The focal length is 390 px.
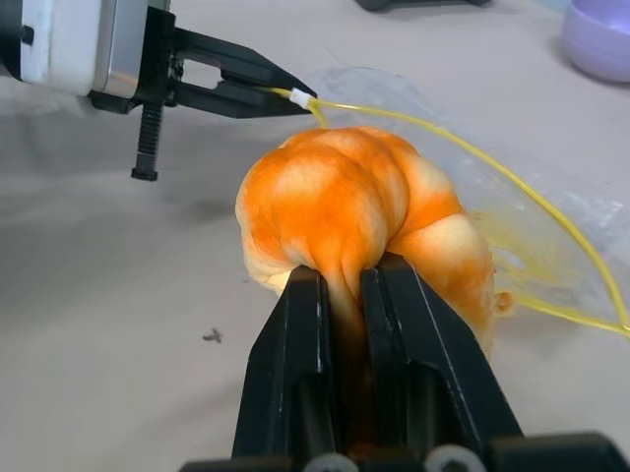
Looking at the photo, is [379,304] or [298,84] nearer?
[379,304]

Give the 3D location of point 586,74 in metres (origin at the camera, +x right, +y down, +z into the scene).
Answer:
(0.312, -0.183, 0.435)

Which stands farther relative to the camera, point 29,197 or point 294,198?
point 29,197

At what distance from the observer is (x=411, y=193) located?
101mm

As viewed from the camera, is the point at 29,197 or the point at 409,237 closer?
the point at 409,237

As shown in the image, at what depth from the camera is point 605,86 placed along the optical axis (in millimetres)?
422

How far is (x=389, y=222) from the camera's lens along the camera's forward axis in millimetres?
91

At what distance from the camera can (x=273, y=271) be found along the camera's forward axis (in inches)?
4.01

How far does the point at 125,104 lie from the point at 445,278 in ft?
0.518

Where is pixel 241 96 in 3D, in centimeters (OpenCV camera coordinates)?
(-3.5, -6.8, 19.0)

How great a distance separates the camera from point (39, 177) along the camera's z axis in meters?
0.222

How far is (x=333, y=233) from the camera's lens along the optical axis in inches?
3.13

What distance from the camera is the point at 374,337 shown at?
0.211 ft

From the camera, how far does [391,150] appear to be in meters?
0.105

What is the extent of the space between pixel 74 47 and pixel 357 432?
14.8cm

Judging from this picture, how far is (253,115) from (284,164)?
117 mm

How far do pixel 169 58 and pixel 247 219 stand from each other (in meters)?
0.107

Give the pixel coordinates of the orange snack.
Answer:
(354,210)
